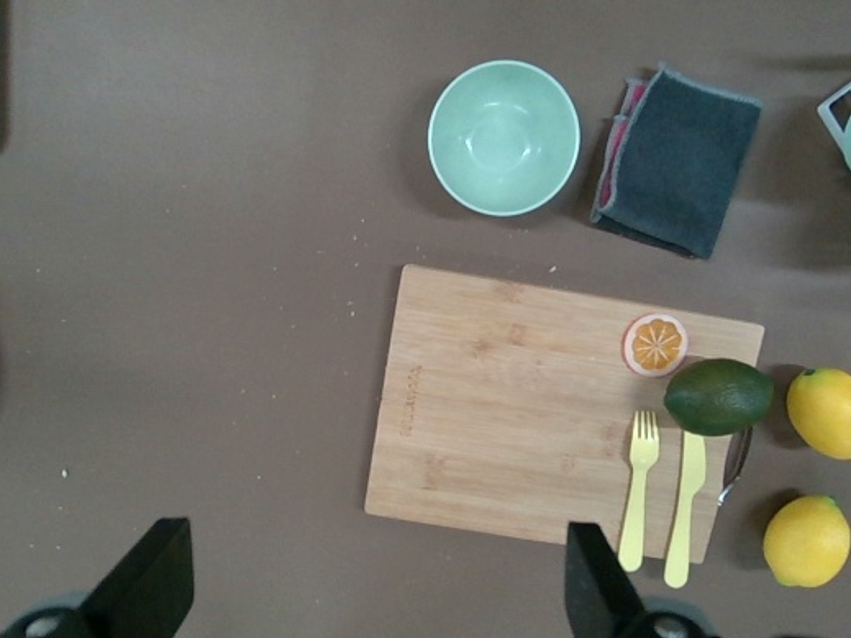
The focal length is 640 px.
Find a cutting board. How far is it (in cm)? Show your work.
Location: (512, 394)
Endpoints: (544, 540), (583, 294)
Size in the image = √((583 - 544)² + (540 - 294)²) = 249 px
Physical size ≈ 23.8 cm
Distance from the camera = focal length × physical size / size in the image = 640 × 23.8 / 249 = 61.2 cm
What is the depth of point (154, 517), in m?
0.616
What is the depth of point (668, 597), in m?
0.624
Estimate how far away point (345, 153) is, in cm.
55.7
